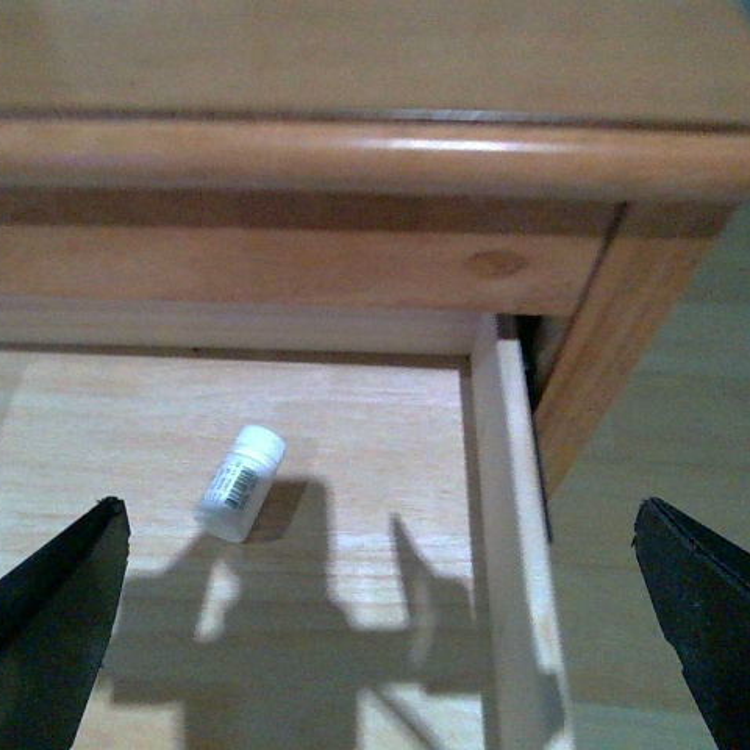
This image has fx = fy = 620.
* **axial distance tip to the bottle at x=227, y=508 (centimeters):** 15.8
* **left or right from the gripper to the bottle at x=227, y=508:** left
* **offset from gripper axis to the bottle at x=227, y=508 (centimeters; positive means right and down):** [-5.7, 13.7]
